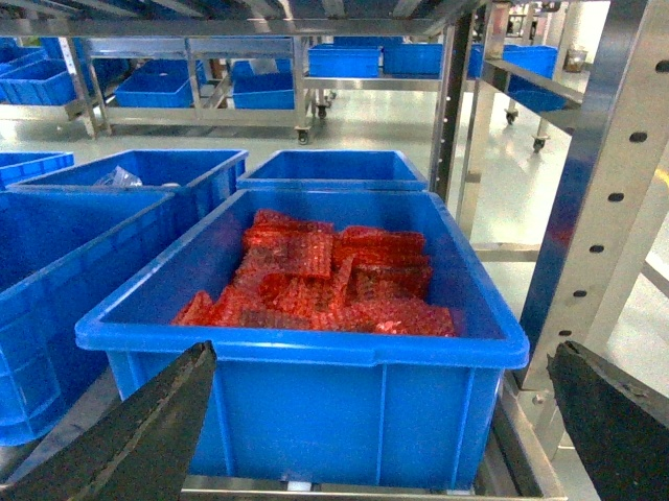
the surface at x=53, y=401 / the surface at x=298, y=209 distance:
18.1 inches.
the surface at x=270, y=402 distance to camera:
13.2 inches.
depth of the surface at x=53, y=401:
17.1 inches.
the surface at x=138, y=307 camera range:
15.1 inches.
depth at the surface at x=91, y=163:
39.7 inches.
